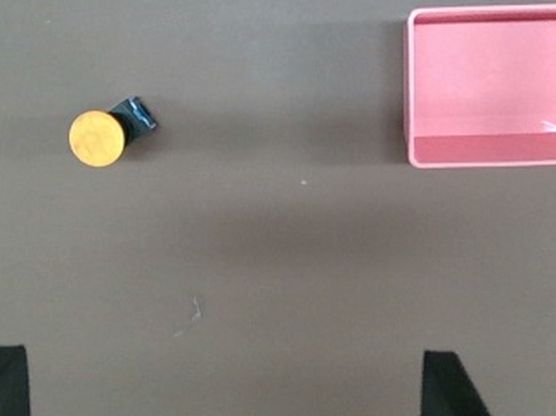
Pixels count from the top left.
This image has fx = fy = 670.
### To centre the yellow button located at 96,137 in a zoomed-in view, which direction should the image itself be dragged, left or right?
right

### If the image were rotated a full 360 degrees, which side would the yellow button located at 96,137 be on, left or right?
left

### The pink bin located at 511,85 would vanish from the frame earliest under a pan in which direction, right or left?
left

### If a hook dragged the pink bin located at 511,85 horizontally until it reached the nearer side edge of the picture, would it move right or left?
right

